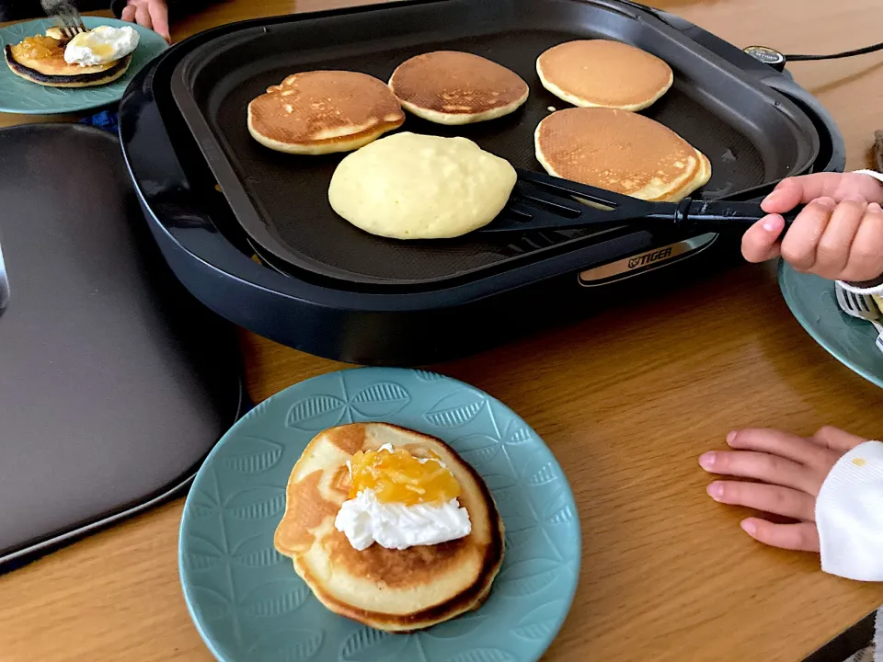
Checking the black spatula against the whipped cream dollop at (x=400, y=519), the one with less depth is the whipped cream dollop.
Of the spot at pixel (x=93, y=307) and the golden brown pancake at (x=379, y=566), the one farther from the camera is the spot at pixel (x=93, y=307).
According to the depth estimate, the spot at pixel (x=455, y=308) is 48.7 cm from the camera.
